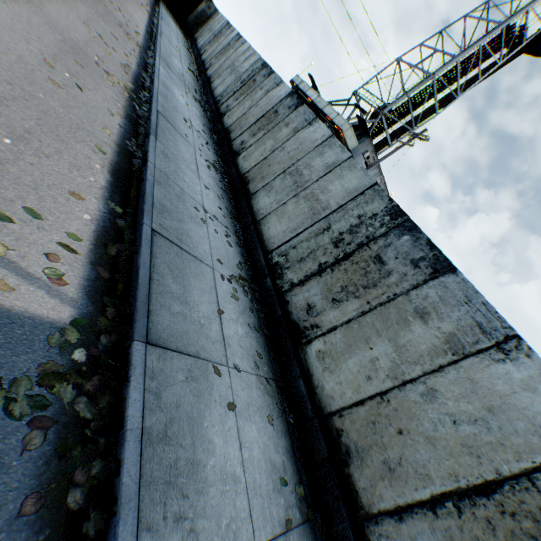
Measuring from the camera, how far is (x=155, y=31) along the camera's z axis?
44.4ft

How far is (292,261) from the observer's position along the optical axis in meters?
6.05

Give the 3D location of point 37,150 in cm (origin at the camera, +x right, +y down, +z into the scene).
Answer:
(-278, -144, 323)

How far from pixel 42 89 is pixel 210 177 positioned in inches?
166

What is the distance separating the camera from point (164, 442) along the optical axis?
2.42m

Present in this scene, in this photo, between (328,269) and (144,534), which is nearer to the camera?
(144,534)

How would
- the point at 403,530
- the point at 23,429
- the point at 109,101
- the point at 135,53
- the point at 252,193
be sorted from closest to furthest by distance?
1. the point at 23,429
2. the point at 403,530
3. the point at 109,101
4. the point at 252,193
5. the point at 135,53

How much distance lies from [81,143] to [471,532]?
6.96 metres

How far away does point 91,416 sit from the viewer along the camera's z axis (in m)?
2.23

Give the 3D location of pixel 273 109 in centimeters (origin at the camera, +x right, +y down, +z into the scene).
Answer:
(11, -580, 975)

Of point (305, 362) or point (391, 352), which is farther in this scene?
point (305, 362)

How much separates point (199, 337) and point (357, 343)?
8.45 ft

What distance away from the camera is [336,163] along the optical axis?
673cm

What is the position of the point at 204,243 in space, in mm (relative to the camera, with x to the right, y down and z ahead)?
(-1273, -534, 5258)

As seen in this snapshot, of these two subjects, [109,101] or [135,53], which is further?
[135,53]

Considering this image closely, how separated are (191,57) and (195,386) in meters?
23.2

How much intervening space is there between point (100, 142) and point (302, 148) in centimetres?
519

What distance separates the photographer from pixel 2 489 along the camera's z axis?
5.33 ft

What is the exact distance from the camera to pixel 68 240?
2.93 metres

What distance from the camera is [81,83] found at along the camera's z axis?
491cm

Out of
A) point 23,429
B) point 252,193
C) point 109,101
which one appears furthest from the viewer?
point 252,193

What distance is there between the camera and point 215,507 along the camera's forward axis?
251 centimetres

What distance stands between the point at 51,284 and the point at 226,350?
89.1 inches
